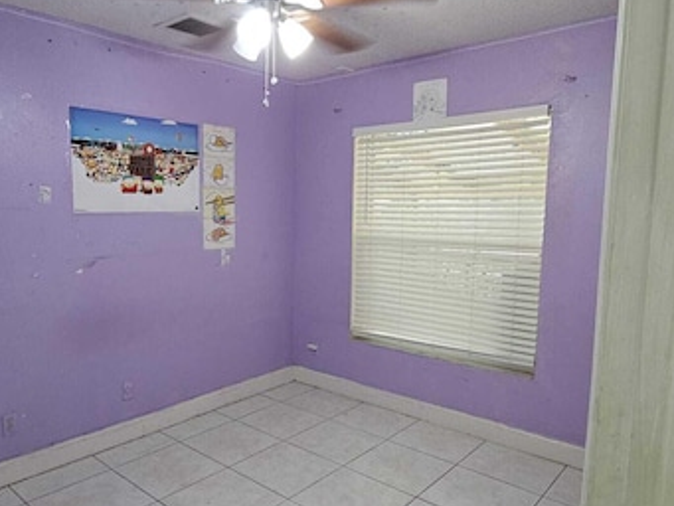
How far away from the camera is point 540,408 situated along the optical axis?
121 inches

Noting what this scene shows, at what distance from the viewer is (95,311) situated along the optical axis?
2759 mm

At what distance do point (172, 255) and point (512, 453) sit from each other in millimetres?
2409

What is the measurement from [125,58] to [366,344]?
2503mm

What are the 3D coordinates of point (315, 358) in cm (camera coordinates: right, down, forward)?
(-20, 85, 404)

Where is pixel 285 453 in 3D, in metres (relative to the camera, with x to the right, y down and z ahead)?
(-0.32, 1.19, 2.94)

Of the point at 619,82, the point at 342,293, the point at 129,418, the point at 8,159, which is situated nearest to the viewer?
the point at 619,82

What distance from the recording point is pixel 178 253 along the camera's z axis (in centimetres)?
320

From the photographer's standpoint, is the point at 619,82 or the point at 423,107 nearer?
the point at 619,82

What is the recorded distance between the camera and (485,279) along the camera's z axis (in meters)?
3.25

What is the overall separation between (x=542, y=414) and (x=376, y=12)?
95.3 inches

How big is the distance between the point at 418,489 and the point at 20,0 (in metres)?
3.13

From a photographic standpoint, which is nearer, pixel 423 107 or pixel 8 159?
pixel 8 159

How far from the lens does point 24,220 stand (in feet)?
7.95

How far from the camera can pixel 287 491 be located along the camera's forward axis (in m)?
2.57

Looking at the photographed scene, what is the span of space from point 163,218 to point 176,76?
900mm

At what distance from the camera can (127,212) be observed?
288 cm

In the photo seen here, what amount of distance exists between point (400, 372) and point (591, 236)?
151 cm

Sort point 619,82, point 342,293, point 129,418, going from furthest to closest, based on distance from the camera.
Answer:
point 342,293
point 129,418
point 619,82

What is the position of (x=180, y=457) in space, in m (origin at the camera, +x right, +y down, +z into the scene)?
(-0.91, 1.18, 2.81)

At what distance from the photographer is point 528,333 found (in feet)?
10.3

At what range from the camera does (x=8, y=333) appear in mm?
2401
